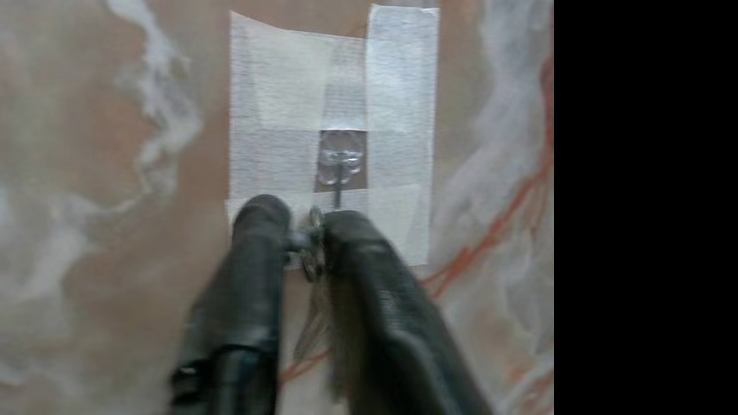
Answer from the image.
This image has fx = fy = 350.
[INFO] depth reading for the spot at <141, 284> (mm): 128
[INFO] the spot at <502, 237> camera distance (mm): 181
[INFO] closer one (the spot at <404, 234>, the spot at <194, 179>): spot at <194, 179>
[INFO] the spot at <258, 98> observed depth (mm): 122
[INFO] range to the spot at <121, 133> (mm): 114
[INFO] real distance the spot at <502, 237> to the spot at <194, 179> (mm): 162
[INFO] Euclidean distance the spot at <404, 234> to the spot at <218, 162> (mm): 91
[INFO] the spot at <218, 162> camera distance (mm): 125
